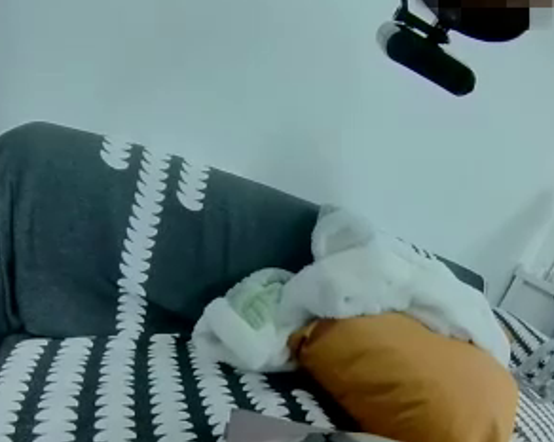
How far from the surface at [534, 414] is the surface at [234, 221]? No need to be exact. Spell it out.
eight hundred sixty-nine millimetres

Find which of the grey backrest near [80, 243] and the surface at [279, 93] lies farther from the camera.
the surface at [279, 93]

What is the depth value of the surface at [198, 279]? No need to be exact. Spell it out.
four hundred sixty-one millimetres

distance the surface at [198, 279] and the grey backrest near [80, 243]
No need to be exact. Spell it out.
one hundred eighty-five millimetres

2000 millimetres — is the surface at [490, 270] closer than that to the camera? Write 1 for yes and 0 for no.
1

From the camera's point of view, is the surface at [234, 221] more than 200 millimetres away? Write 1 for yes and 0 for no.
1

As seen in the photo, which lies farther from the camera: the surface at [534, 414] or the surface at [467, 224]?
the surface at [467, 224]

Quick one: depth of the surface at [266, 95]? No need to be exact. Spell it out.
five hundred forty millimetres

